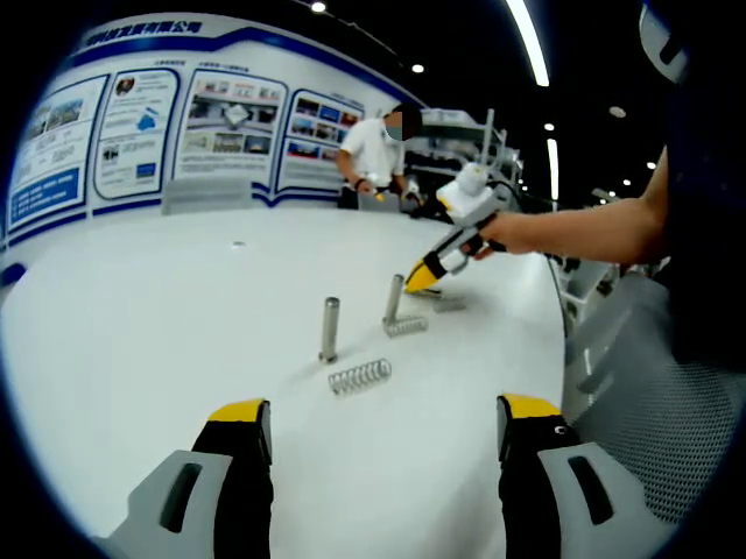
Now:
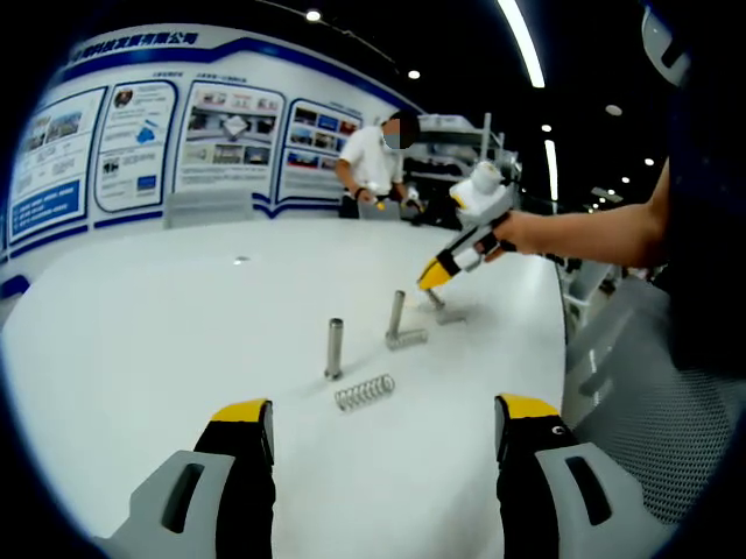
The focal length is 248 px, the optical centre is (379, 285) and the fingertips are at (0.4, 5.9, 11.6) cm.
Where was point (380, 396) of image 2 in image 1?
[376, 381]
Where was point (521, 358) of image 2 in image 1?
[520, 349]
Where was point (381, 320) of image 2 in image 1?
[379, 305]
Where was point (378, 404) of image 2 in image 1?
[374, 389]
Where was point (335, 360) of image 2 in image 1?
[330, 343]
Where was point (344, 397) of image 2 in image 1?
[338, 380]
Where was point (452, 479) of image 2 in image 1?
[451, 471]
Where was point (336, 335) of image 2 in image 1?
[332, 316]
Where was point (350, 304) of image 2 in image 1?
[347, 289]
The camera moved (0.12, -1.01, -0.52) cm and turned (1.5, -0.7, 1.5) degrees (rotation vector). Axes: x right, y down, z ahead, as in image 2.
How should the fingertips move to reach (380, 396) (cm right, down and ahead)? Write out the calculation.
Same point in image 1: (376, 381)
Lens distortion: small
With the camera's turn undone = (376, 381) rotated by (-1.5, 0.7, -1.5) degrees = (382, 389)
Parallax in y = 389 - 396 = -7 px, too small to triangulate
Estimated depth: about 19.9 cm
Right of the camera: about 0.1 cm
Down from the camera: about 9.6 cm
From the fingertips = (right, down, depth) - fingertips = (0.1, 9.6, 19.9) - (0.4, 5.9, 11.6) = (-0.3, 3.7, 8.3) cm
Between the fingers? no
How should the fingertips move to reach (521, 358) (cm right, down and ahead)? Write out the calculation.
Same point in image 1: (520, 349)
Lens distortion: too large to triangulate
Estimated depth: about 27.6 cm
Right of the camera: about 18.5 cm
Down from the camera: about 9.5 cm
From the fingertips = (right, down, depth) - fingertips = (18.5, 9.5, 27.6) - (0.4, 5.9, 11.6) = (18.1, 3.6, 16.0) cm
Between the fingers? no
